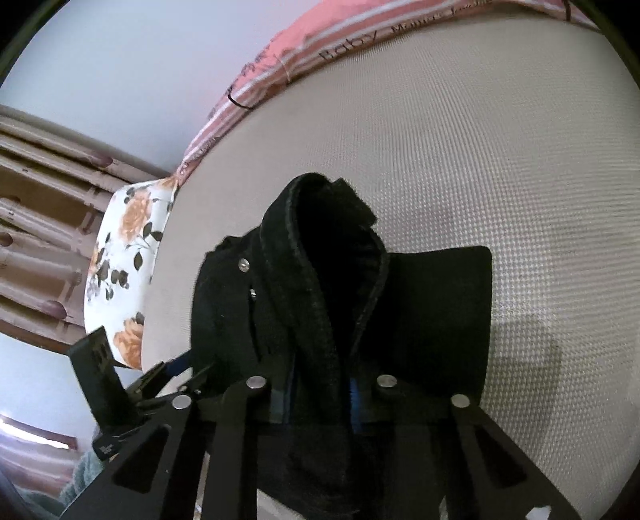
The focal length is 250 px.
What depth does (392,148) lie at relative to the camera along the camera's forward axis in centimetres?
16.9

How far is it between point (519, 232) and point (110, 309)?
89.5cm

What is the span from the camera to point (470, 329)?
89 millimetres

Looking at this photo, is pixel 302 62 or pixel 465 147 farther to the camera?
pixel 302 62

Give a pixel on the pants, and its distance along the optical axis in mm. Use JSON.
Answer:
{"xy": [316, 320], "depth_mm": 94}

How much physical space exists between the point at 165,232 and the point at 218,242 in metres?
0.414

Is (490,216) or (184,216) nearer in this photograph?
(490,216)

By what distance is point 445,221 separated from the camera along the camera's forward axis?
13.1 centimetres

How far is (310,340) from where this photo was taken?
96 millimetres

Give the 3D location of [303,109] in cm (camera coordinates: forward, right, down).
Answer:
(27.2, -1.9, -21.4)

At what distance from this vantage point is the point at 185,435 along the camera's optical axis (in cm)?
5.3

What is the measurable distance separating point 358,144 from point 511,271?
0.159 metres

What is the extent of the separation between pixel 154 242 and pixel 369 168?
2.169ft

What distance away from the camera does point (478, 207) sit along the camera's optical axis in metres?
0.118

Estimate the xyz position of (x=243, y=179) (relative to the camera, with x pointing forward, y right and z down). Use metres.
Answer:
(0.317, -0.104, -0.130)

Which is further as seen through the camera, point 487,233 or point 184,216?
point 184,216

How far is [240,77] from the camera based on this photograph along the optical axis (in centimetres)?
31.7

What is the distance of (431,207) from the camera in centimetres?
13.9
